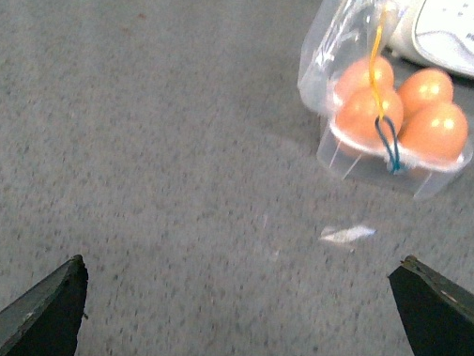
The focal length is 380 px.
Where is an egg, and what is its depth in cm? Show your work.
Location: (435, 130)
Endpoints: (421, 157), (456, 104)
Apparent size = sqrt((456 - 421)**2 + (157 - 104)**2) = 64 px
Real size ~ 4.3 cm
Distance = focal length * real size / apparent size = 380 * 4.3 / 64 = 25.5 cm
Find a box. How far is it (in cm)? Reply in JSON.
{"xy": [356, 160], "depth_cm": 26.0}
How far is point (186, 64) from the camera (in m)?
0.360
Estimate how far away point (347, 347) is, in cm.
18.3
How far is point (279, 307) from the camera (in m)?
0.193
